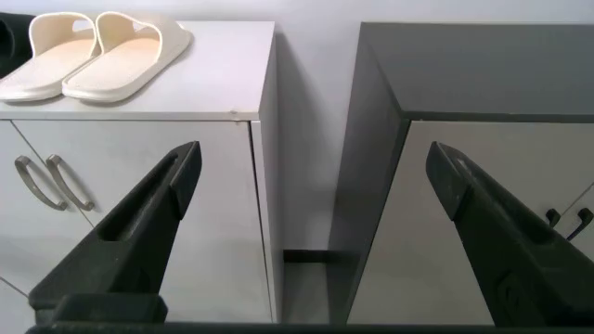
**Question:** the spot at x=395, y=19 or the spot at x=134, y=160 nearer to camera
**Answer:** The spot at x=134, y=160 is closest.

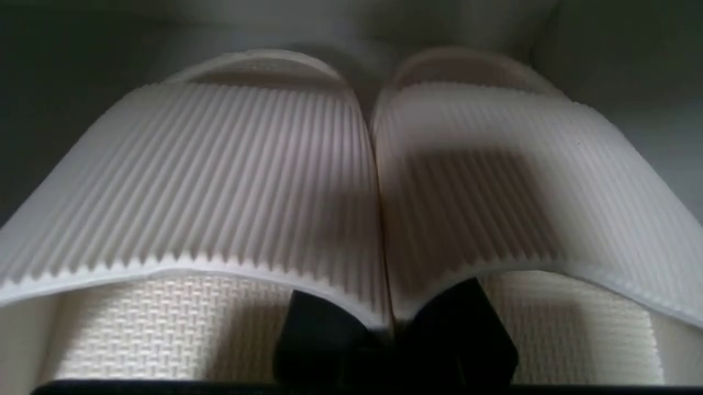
**Question:** the spot at x=235, y=61 or the spot at x=687, y=97 nearer to camera
**Answer:** The spot at x=687, y=97 is closest.

